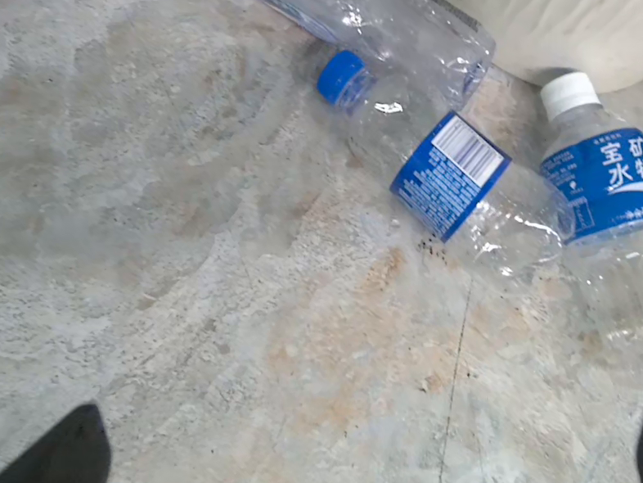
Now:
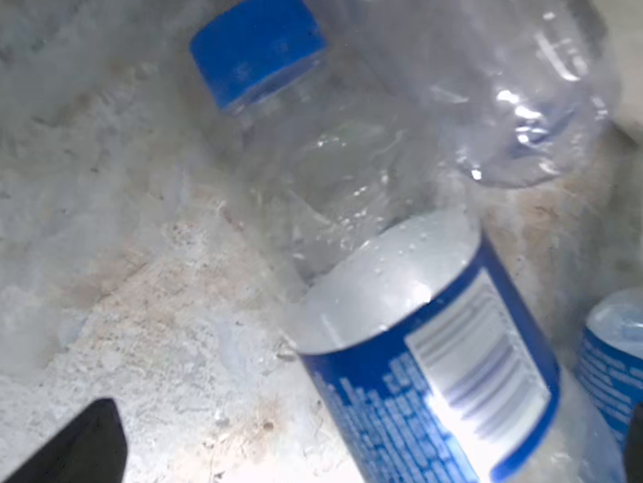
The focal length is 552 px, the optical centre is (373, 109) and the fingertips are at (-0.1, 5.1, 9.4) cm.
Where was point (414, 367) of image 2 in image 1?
[438, 151]
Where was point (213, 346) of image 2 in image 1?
[359, 226]
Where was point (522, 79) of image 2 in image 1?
[455, 54]
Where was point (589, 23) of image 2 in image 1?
[469, 21]
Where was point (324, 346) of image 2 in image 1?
[399, 171]
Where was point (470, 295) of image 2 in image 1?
[453, 124]
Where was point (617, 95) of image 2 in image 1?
[494, 46]
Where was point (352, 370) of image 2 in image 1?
[414, 167]
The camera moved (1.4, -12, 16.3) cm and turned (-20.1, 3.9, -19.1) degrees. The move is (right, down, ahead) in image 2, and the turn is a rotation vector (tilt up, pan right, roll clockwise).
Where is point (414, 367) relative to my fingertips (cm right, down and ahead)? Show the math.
In image 1: (438, 151)
Lens distortion: small
Corrected for the turn = (438, 151) rotated by (20.1, -3.9, 19.1) degrees = (417, -29)
Parallax in y = -29 - 367 = -396 px
Pixels from centre = -29 - 109 = -138 px
Depth = (focal length · move down - pixels from centre · move ahead) / parallax = (552 · (-12) - (-138) · 16.3) / (-396) = (-6624 - (-2249.4)) / (-396) = -4374.6 / (-396) = 11.0 cm
Right of the camera ≈ 0.8 cm
Down from the camera ≈ 4.8 cm
Offset = (right, down, depth) - fingertips = (0.8, 4.8, 11.0) - (-0.1, 5.1, 9.4) = (0.9, -0.3, 1.6) cm
If I closed now, would that point be between the fingertips? no
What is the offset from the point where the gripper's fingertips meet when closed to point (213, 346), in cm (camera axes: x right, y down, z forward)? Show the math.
In image 1: (359, 226)
Lens distortion: small
Corrected for the turn = (359, 226) rotated by (20.1, -3.9, 19.1) degrees = (317, 16)
Parallax in y = 16 - 346 = -330 px
Pixels from centre = 16 - 109 = -93 px
Depth = (focal length · move down - pixels from centre · move ahead) / parallax = (552 · (-12) - (-93) · 16.3) / (-330) = (-6624 - (-1515.9)) / (-330) = -5108.1 / (-330) = 15.5 cm
Right of the camera ≈ -4.5 cm
Down from the camera ≈ 6.2 cm
Offset = (right, down, depth) - fingertips = (-4.5, 6.2, 15.5) - (-0.1, 5.1, 9.4) = (-4.4, 1.1, 6.1) cm
If I closed now, would that point be between the fingertips? no
